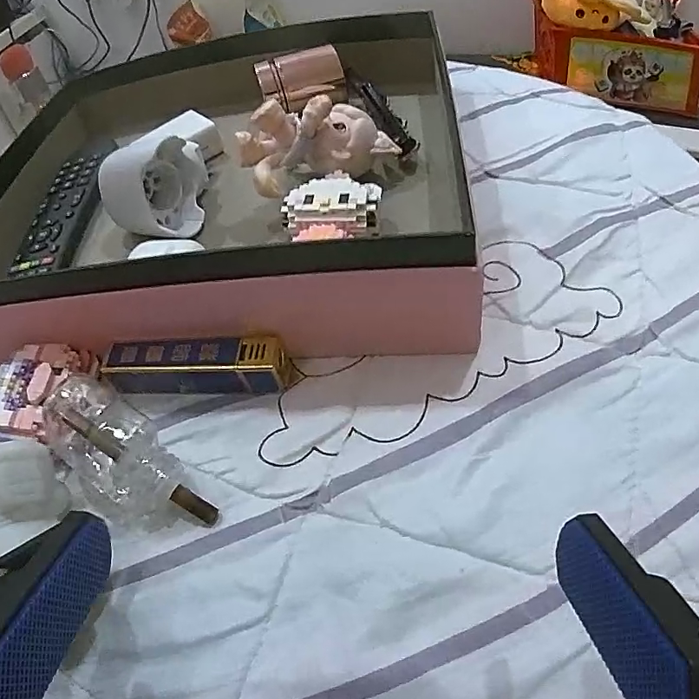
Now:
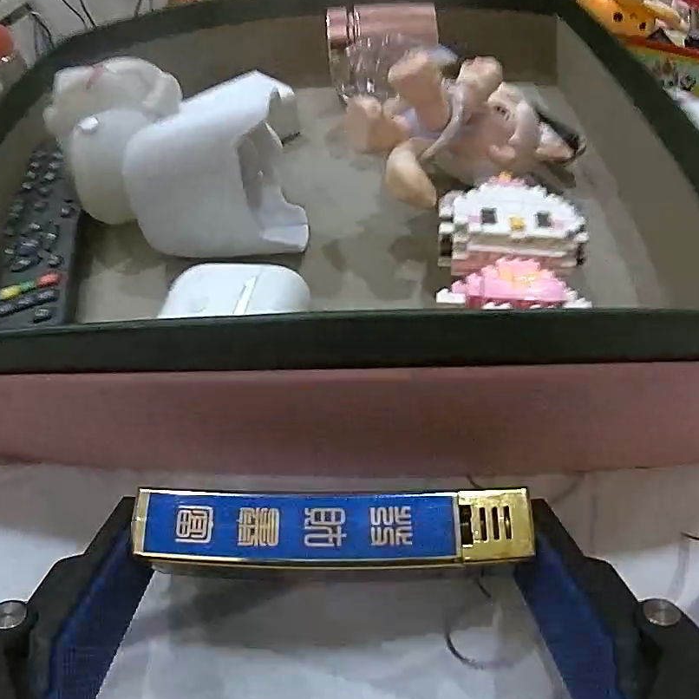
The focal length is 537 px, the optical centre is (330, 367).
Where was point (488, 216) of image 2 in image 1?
[309, 199]
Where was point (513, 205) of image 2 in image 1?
[326, 191]
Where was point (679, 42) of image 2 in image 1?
[647, 33]
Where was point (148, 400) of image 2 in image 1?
[99, 309]
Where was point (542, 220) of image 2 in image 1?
[342, 199]
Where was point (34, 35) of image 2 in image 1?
[51, 50]
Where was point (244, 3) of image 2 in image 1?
[195, 50]
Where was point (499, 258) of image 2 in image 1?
[313, 224]
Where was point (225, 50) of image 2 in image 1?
[184, 87]
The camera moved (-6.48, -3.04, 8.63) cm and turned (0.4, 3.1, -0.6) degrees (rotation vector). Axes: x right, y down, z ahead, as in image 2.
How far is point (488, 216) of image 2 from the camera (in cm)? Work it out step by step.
Match in image 1: (309, 199)
Lens distortion: too large to triangulate
Depth by eye ≈ 14.0 cm
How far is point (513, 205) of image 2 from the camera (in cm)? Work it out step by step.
Match in image 1: (326, 191)
Lens distortion: too large to triangulate
Depth by eye ≈ 14.1 cm
